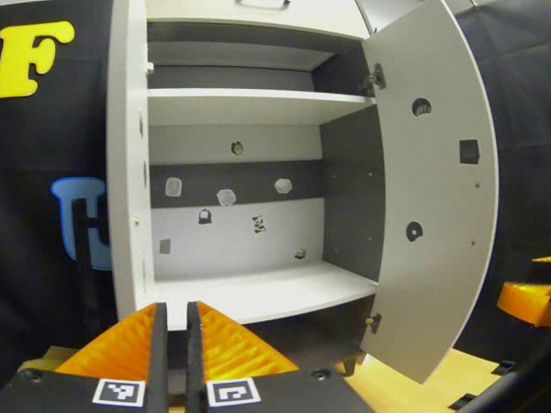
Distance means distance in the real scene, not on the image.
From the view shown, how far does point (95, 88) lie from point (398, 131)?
78.5 cm

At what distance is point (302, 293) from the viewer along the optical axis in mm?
648

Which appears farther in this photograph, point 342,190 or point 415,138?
point 342,190

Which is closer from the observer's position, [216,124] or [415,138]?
[415,138]

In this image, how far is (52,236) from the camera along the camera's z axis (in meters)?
0.642

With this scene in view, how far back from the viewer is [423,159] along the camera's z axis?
47.6cm

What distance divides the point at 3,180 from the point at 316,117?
0.882m

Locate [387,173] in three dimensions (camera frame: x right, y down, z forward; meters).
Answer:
(0.237, -0.067, 0.577)

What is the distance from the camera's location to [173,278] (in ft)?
2.370

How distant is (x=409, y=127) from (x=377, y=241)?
0.289 meters

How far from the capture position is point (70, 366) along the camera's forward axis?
2.51 inches

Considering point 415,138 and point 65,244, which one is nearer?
point 415,138

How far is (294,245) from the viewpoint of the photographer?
85.1 centimetres

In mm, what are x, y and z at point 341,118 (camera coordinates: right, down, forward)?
(180, -240, 715)

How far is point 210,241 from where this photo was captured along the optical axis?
75.4 centimetres

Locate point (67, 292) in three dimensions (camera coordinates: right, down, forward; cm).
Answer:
(-57.6, 32.1, 67.8)

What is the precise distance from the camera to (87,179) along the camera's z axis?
2.191 ft

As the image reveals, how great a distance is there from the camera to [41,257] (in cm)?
63.1

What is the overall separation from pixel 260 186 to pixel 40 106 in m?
0.680

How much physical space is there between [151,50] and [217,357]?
26.45 inches

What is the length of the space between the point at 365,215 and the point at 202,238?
41.4 centimetres
